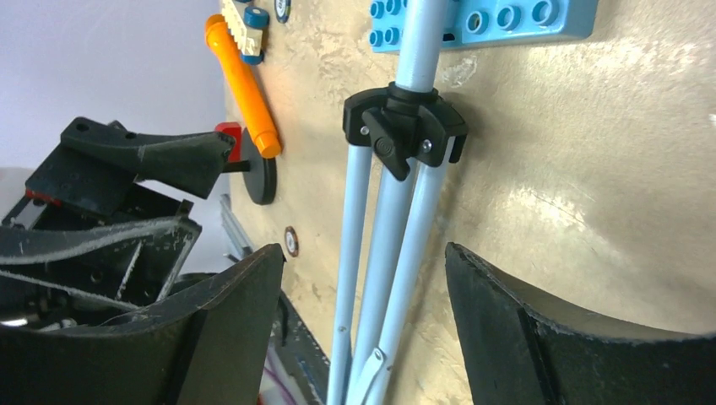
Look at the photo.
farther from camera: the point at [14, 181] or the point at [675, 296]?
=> The point at [14, 181].
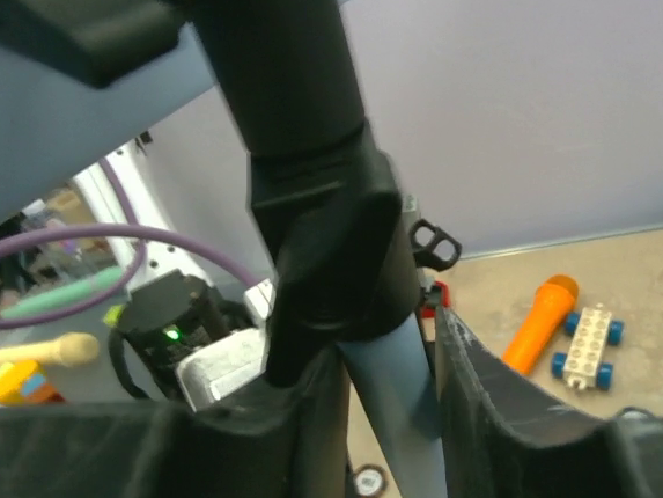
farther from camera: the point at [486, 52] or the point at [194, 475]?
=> The point at [486, 52].
